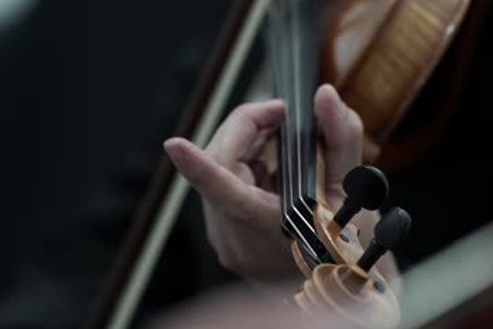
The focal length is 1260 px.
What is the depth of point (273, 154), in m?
0.799
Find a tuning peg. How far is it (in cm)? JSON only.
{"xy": [386, 236], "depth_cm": 64.2}
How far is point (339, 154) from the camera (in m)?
0.798
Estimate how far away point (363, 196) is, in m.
0.670
